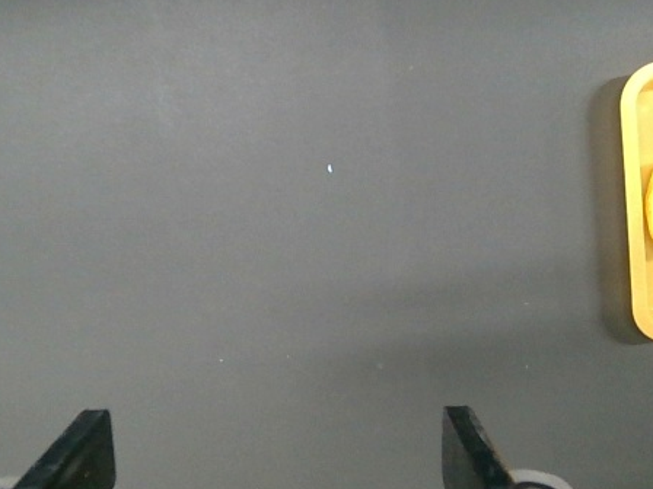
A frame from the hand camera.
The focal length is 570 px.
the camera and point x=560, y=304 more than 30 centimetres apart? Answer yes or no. yes
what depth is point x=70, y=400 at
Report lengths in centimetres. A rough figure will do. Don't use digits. fifty-six centimetres
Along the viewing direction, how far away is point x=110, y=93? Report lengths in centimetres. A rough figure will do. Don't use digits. fifty-two centimetres
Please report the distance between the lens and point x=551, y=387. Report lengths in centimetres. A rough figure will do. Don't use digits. fifty-seven centimetres
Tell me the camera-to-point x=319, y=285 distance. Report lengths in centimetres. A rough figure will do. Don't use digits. fifty-five centimetres
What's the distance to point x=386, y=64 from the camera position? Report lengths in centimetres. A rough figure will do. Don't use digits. fifty-two centimetres
